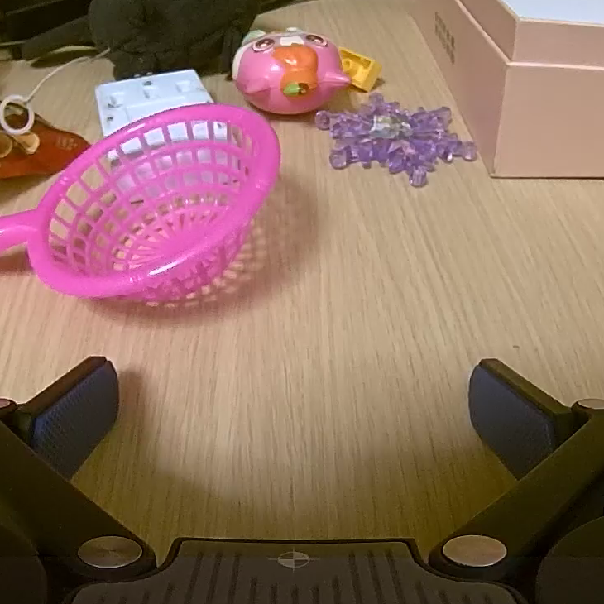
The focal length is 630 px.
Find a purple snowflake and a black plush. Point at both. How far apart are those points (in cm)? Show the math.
Purple snowflake: at (398, 141), depth ≈ 26.1 cm
Black plush: at (179, 4), depth ≈ 28.1 cm
Offset across the image ≈ 12.1 cm
Depth offset = 28.1 - 26.1 = 2.0 cm
Distance = sqrt(offset across the image^2 + depth offset^2) = sqrt(12.1^2 + 2.0^2) = 12.3 cm
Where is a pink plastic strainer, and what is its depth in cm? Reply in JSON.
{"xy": [141, 207], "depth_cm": 21.1}
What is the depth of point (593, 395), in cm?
15.8
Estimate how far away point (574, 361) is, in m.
0.169
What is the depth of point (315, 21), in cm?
38.8
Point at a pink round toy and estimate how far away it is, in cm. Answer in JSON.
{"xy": [290, 74], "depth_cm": 25.4}
